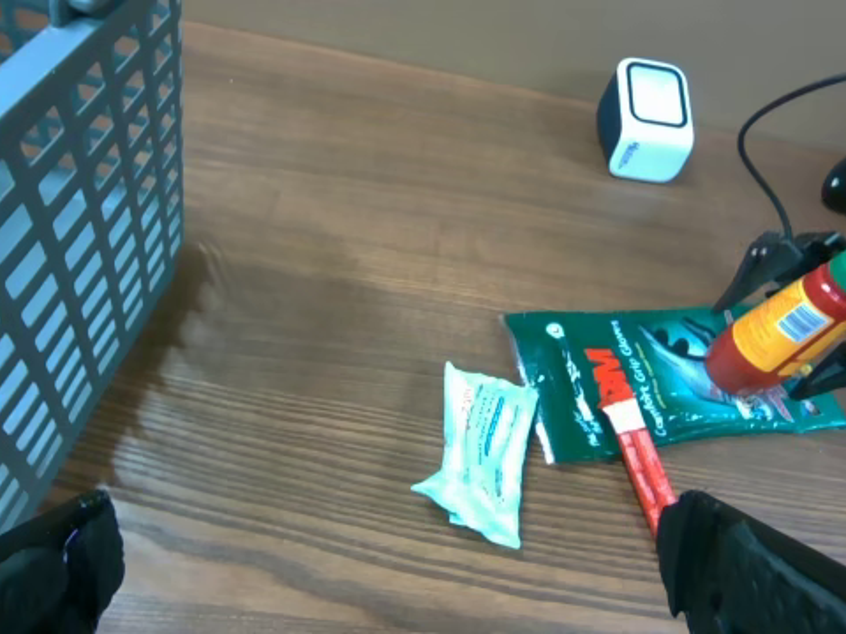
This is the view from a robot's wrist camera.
The yellow label at pixel (774, 328) is located 445 mm from the end effector's fingertips.
The horizontal and vertical correction to target the basket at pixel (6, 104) is 129 mm to the left and 53 mm up.
The basket is at a depth of 186 mm.
